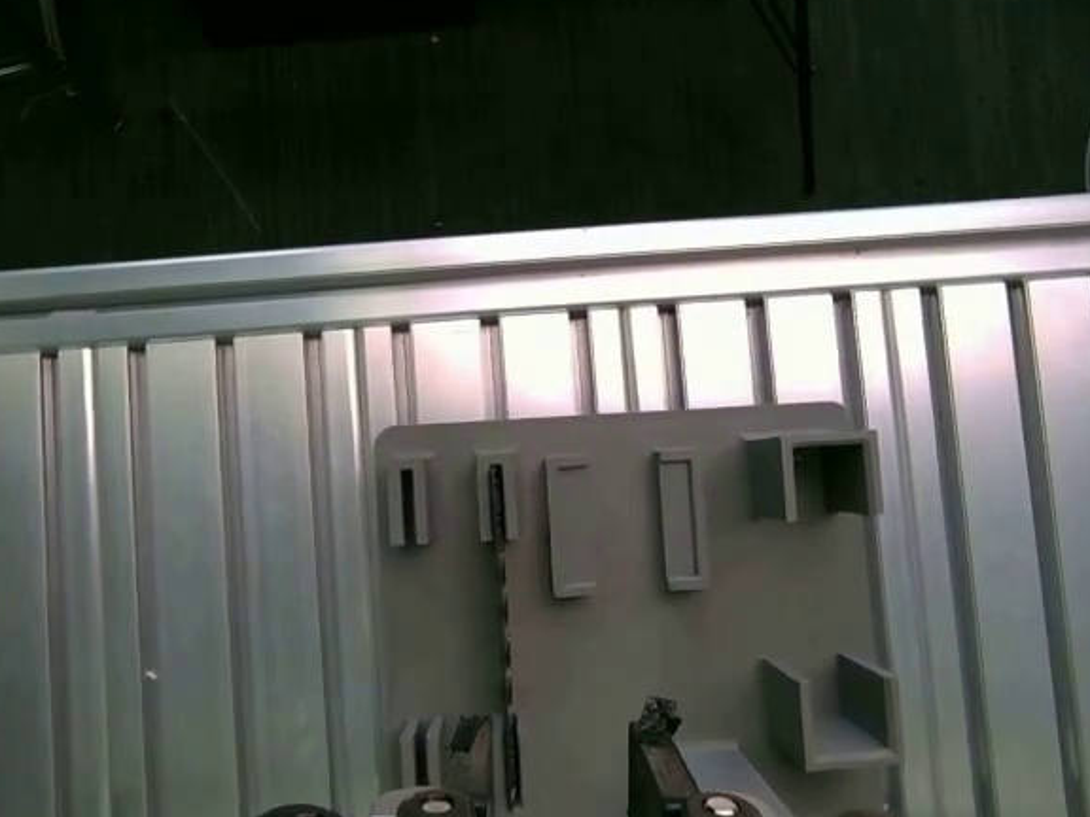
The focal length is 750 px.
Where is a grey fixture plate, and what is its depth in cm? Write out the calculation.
Position in the image: (650, 585)
Edge pixels: (385, 650), (874, 622)
Size in pixels = sqrt((874 - 385)^2 + (650 - 622)^2) = 490 px
Real size: about 21.0 cm
Depth = focal length * real size / size in pixels = 750 * 21.0 / 490 = 32.1 cm
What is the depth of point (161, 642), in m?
0.324
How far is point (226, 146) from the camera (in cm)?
114.6
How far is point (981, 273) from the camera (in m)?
0.336
